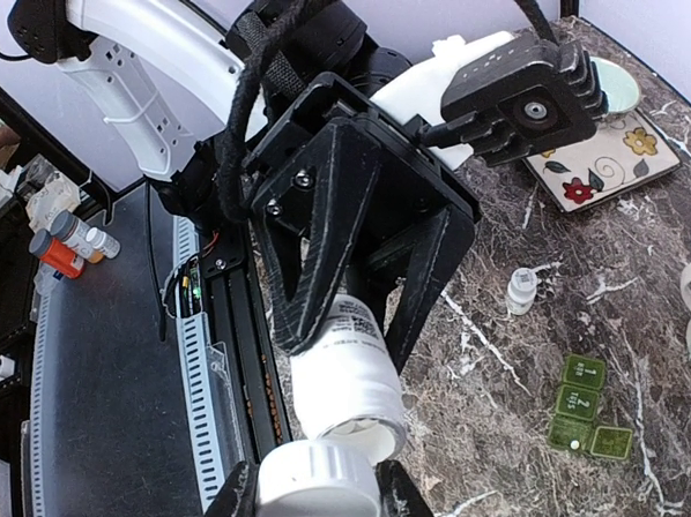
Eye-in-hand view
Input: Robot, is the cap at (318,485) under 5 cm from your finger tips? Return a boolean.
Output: True
